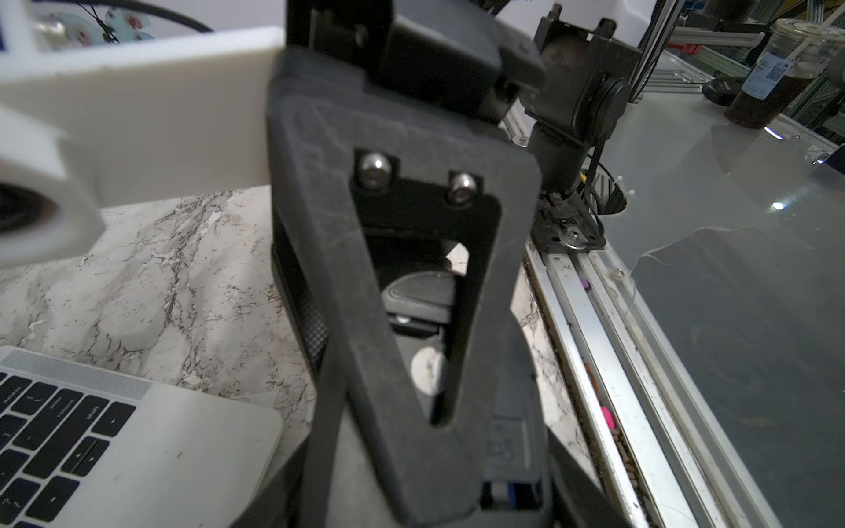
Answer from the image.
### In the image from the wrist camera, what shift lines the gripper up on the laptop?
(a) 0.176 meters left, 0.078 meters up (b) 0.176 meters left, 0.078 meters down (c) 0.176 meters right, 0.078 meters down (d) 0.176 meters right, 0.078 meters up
(b)

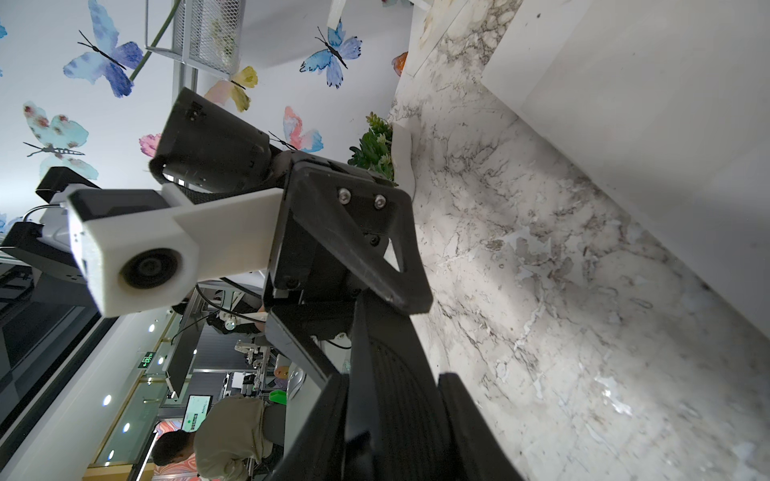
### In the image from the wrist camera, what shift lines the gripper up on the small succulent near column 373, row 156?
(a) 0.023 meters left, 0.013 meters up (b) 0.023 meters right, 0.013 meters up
(a)

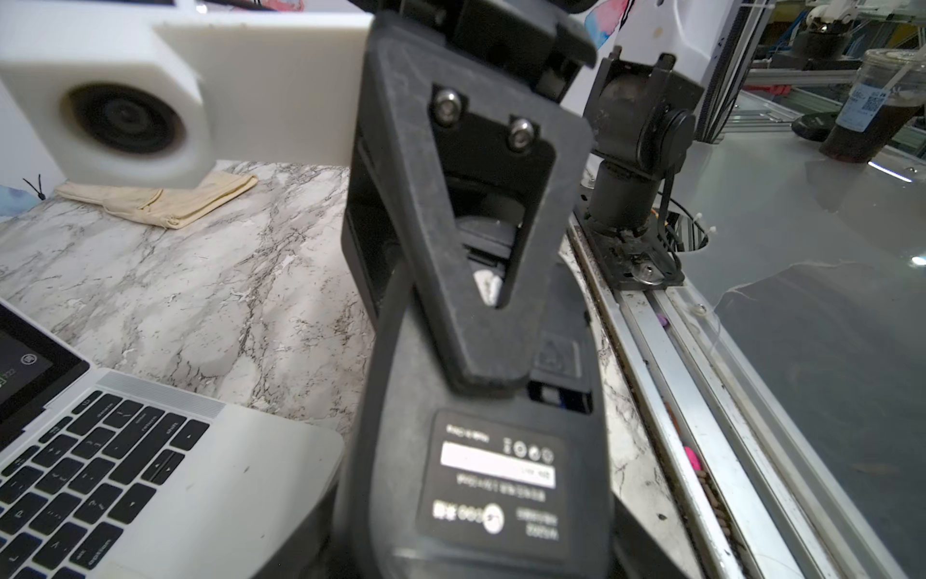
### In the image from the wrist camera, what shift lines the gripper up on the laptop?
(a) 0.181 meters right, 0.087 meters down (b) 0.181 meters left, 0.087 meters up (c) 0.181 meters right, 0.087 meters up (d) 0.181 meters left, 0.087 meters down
(d)

